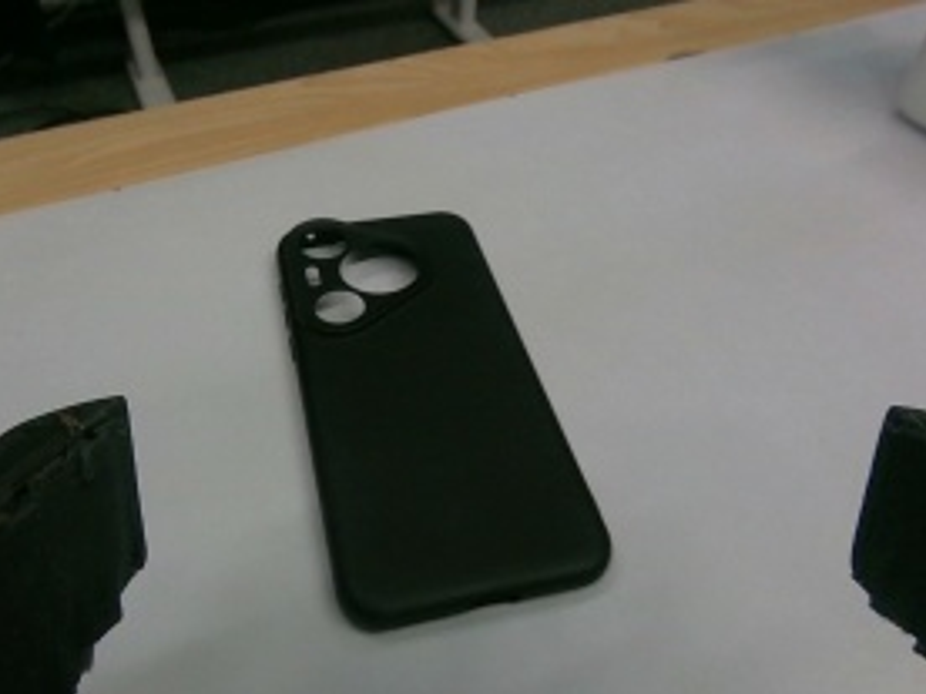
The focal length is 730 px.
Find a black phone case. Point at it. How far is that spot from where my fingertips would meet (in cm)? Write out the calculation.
Where the fingertips would meet: at (491, 451), depth: about 11.4 cm
Black phone case: at (441, 430), depth: about 22.5 cm
Ahead = object depth - fingertip depth = 22.5 - 11.4 = 11.1 cm
Right of the fingertips: about -0.6 cm
Down from the fingertips: about 0.1 cm
Straight-line distance = sqrt(ahead^2 + right^2 + down^2) = sqrt(11.1^2 + (-0.6)^2 + 0.1^2) = 11.1 cm
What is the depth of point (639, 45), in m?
0.461
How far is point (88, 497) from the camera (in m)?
0.077
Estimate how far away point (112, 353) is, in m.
0.252
